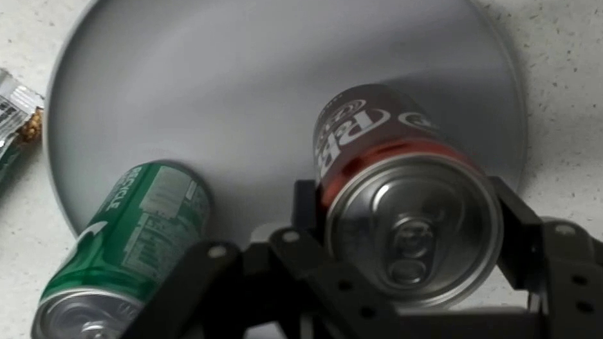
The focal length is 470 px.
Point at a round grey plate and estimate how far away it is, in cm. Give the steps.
Pixel: (256, 26)
Endpoints: (49, 84), (520, 84)
Size in the image = 520 - 49 = 471 px
True size ≈ 24.5 cm
Depth = focal length · true size / size in the image = 470 · 24.5 / 471 = 24.4 cm
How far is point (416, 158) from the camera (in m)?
0.136
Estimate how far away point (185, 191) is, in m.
0.253
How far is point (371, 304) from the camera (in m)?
0.086
